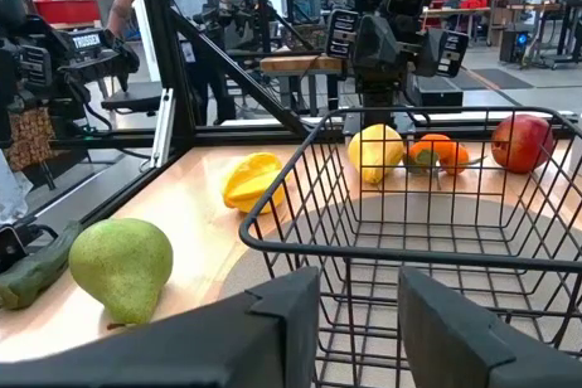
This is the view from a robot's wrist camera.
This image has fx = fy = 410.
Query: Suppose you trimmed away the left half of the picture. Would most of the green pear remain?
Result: no
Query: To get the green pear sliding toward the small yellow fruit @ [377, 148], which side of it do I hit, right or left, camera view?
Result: left
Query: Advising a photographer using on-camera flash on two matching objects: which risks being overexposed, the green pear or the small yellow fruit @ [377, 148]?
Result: the green pear
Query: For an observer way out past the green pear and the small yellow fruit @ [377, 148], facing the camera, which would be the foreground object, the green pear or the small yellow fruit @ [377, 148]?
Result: the small yellow fruit
